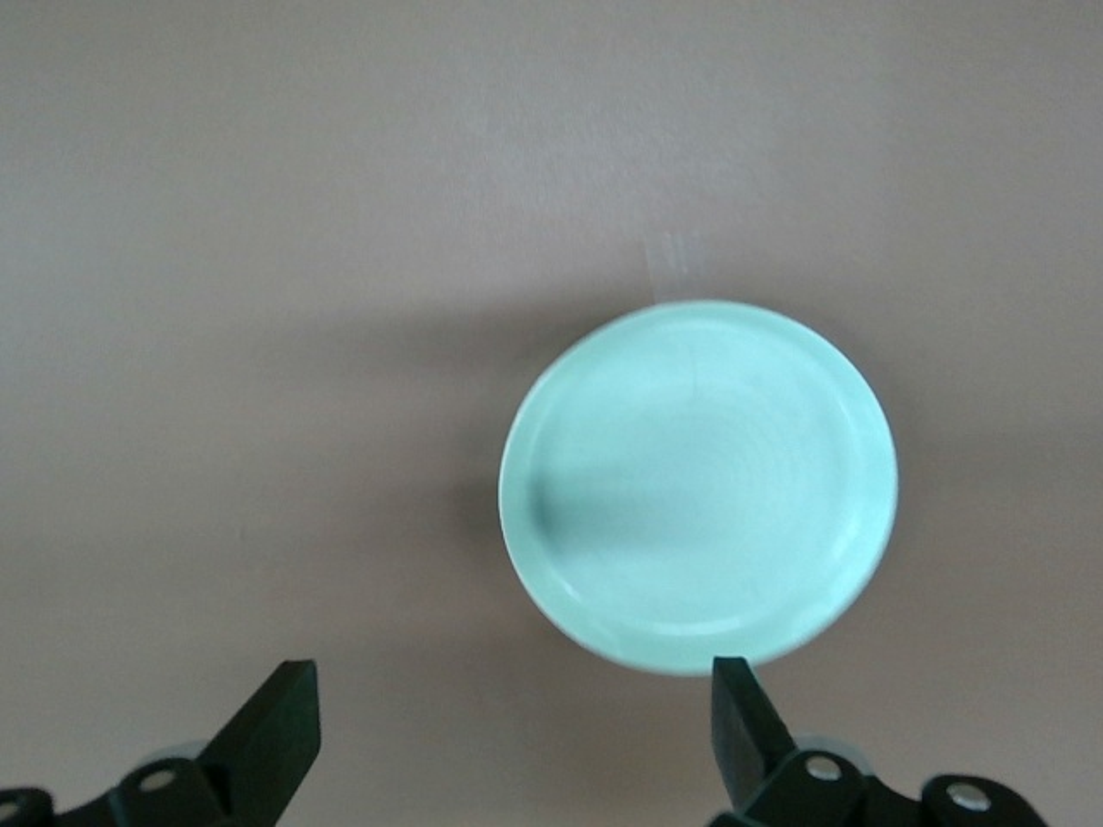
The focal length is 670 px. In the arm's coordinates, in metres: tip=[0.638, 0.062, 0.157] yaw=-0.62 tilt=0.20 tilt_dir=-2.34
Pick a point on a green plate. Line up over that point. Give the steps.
Green plate: pixel (698, 483)
Going straight down, the gripper lands at: (544, 457)
Gap right in the picture ≈ 0.074 m
Gap up in the picture ≈ -0.015 m
Picture right, in the arm's axes = (cos(yaw), sin(yaw)) = (cos(-0.62), sin(-0.62)) = (0.814, -0.581)
Picture up, in the arm's axes = (-sin(yaw), cos(yaw)) = (0.581, 0.814)
Move = gap right * picture right + gap up * picture up = 0.074 * (0.814, -0.581) + (-0.015) * (0.581, 0.814) = (0.052, -0.055) m
New position = tip + move = (0.638, 0.062) + (0.052, -0.055) = (0.690, 0.007) m
Length of the move = sqrt(0.052^2 + (-0.055)^2) = 0.076 m
Lined up before the move (within 0.02 m)? 0.076 >= 0.02, so no
